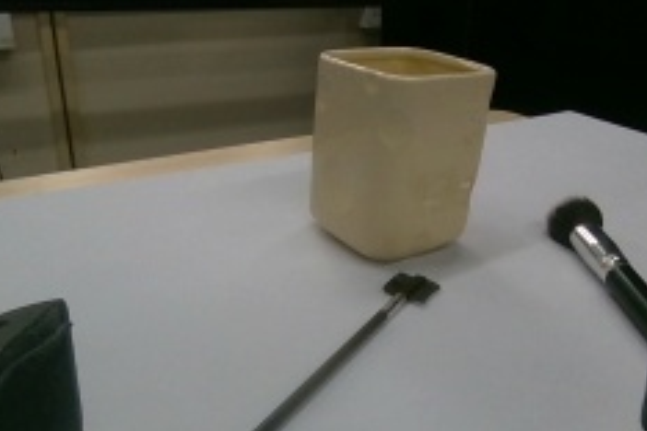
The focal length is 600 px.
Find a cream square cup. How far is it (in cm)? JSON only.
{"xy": [402, 106], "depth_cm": 30.4}
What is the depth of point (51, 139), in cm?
145.2
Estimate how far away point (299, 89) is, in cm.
180.4
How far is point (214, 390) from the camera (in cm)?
25.4
